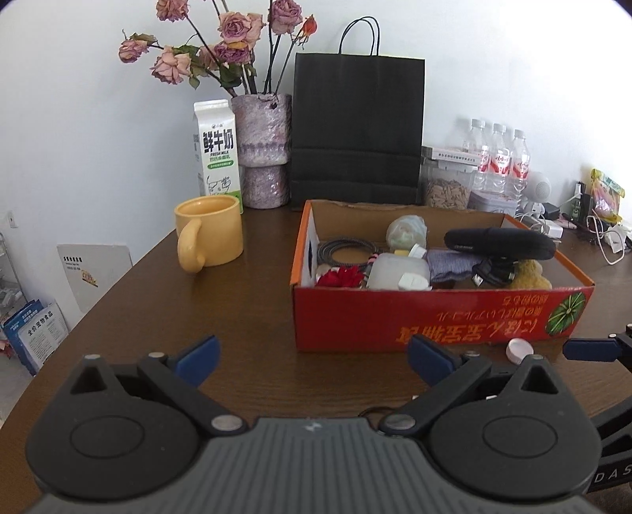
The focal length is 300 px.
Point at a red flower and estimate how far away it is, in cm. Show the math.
Location: (340, 277)
Opposite edges: (319, 276), (364, 276)
Size in the image = 364 - 319 = 45 px
True size ≈ 4.1 cm
Distance = focal length · true size / size in the image = 300 · 4.1 / 45 = 27.3 cm
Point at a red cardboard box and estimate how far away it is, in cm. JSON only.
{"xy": [439, 320], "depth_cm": 22.4}
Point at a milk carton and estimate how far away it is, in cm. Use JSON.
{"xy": [215, 152], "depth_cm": 49.4}
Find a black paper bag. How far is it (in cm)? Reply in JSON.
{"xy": [357, 131], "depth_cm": 51.5}
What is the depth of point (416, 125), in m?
0.488
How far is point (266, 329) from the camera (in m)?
0.278
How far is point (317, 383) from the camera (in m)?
0.220
